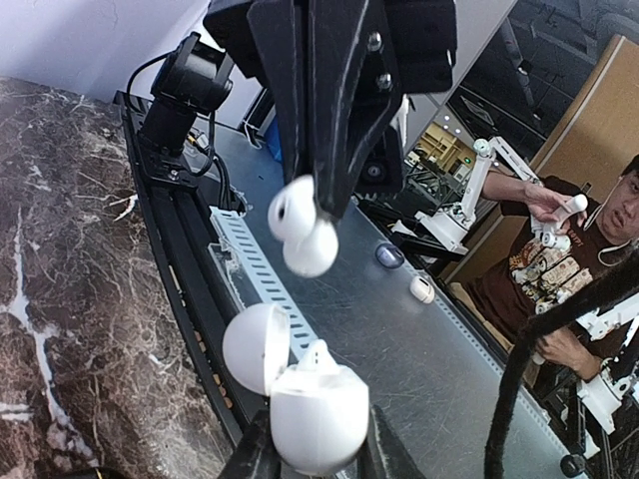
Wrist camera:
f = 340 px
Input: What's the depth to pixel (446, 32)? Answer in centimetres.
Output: 11.2
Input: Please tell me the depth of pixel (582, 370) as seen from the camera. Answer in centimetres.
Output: 61.5
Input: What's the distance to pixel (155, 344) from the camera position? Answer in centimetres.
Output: 20.1
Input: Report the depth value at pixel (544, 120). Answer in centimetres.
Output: 414.6
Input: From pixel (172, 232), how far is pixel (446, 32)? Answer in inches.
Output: 11.0
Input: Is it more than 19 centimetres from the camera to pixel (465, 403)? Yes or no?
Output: Yes
